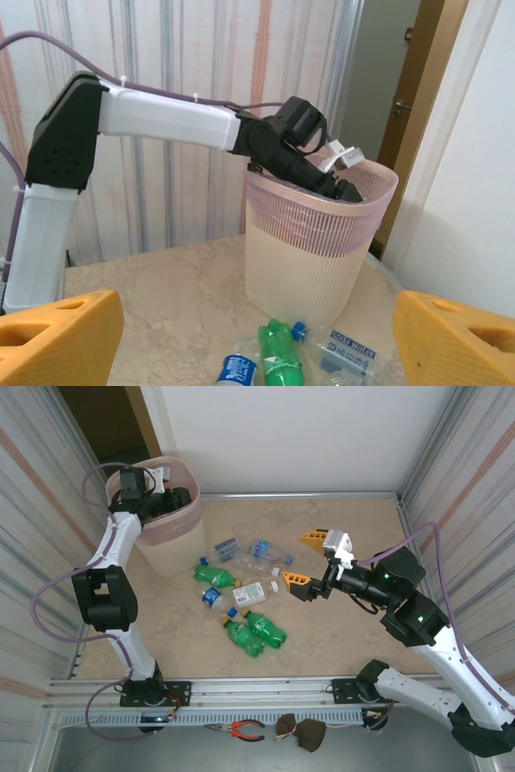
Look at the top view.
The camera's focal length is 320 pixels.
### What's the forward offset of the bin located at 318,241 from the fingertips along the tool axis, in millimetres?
350 millimetres

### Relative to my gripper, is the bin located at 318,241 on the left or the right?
right

